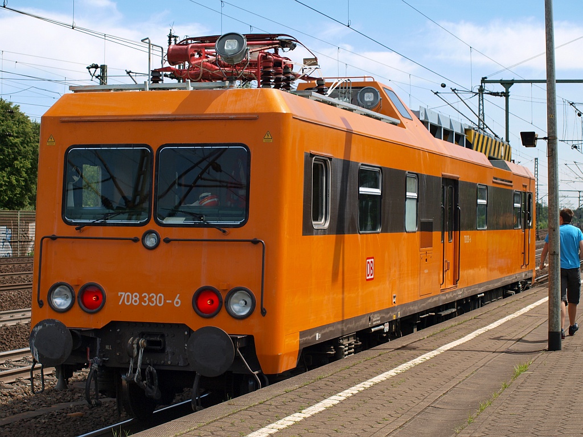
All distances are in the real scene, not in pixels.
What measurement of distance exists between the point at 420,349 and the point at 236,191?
11.7 ft

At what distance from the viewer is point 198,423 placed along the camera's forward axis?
18.2 ft

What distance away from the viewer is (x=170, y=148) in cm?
692

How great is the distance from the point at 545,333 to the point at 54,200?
6.97m

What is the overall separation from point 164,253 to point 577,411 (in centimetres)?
376

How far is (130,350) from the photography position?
6781 millimetres

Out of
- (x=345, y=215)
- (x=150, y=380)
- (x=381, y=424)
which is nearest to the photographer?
(x=381, y=424)

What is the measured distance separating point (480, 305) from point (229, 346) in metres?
9.88

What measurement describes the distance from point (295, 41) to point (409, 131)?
2.30 m

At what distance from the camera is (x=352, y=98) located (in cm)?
1057

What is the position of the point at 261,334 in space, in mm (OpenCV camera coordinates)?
(-264, 1027, 6551)

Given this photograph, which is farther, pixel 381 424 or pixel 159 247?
pixel 159 247

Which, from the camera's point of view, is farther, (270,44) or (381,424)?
(270,44)

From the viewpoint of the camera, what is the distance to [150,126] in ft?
22.9

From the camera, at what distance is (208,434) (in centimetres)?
522

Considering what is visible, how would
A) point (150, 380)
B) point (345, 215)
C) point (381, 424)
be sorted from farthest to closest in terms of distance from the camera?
1. point (345, 215)
2. point (150, 380)
3. point (381, 424)

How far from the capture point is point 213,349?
6359 mm

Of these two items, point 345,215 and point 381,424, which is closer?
point 381,424

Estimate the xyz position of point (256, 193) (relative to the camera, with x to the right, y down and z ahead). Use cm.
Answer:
(-32, -22, 669)

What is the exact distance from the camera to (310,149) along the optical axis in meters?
7.16

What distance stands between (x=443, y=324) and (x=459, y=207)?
78.6 inches

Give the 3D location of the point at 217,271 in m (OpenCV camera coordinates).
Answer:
(-0.67, 0.47, 6.68)

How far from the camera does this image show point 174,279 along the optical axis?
6770 mm
